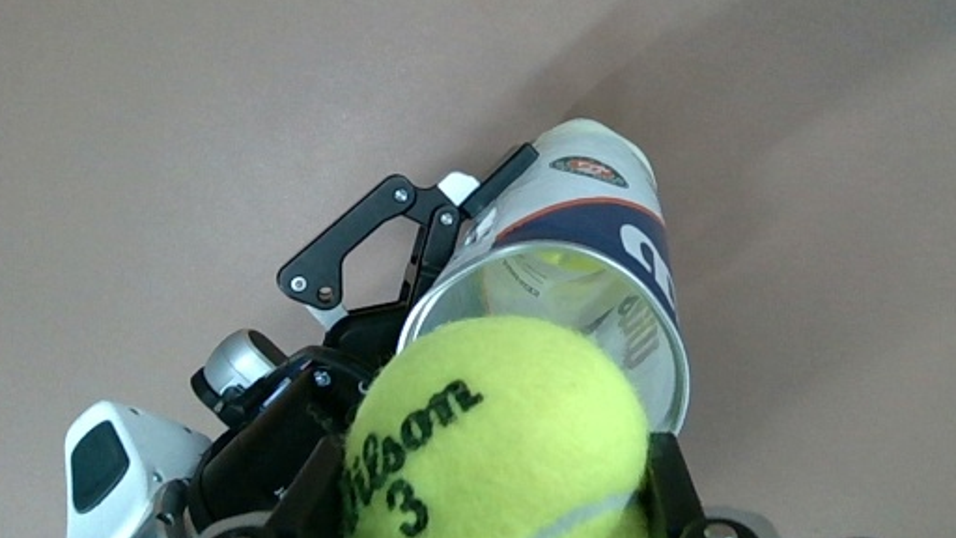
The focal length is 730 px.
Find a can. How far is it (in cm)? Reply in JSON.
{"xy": [568, 249], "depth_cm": 18.1}
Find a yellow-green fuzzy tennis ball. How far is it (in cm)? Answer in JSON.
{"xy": [497, 441], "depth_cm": 12.5}
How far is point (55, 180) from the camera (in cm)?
46.8
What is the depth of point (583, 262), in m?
0.20
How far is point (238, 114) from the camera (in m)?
0.43
